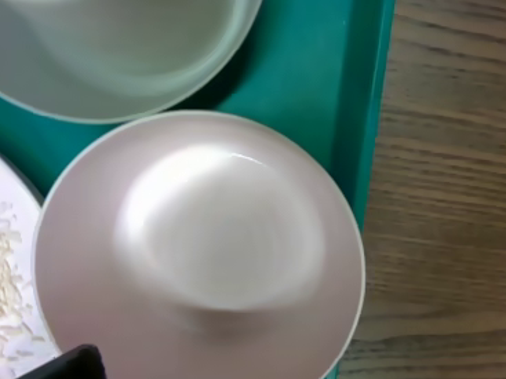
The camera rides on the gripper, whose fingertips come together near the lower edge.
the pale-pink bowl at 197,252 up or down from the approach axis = down
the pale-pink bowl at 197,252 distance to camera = 8.1 in
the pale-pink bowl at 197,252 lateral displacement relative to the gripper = 2.2 in to the left
